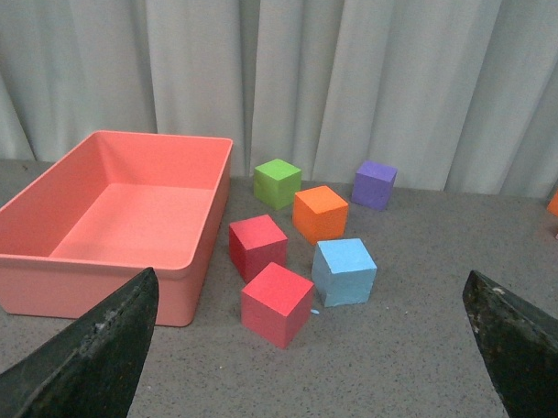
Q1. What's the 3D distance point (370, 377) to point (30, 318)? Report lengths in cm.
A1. 39.1

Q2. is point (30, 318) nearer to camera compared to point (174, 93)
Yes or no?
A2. yes

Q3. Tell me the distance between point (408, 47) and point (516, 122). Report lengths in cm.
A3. 23.7

